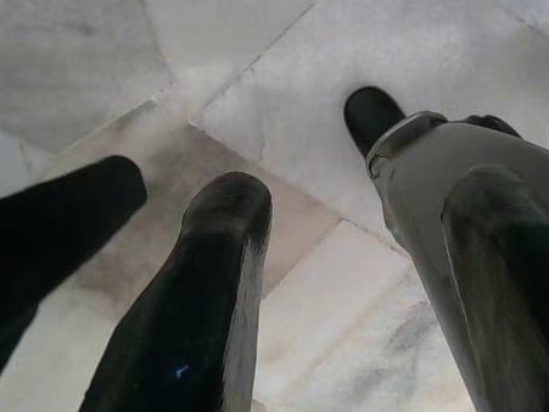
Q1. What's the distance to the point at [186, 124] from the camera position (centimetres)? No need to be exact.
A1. 61 cm

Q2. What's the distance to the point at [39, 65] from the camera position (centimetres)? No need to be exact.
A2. 61 cm

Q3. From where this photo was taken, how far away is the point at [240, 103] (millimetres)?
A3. 589 mm

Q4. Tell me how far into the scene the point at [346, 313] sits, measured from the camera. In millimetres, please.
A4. 643 mm

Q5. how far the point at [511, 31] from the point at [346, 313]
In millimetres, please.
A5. 403 mm

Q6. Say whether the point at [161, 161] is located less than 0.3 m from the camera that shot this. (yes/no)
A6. No

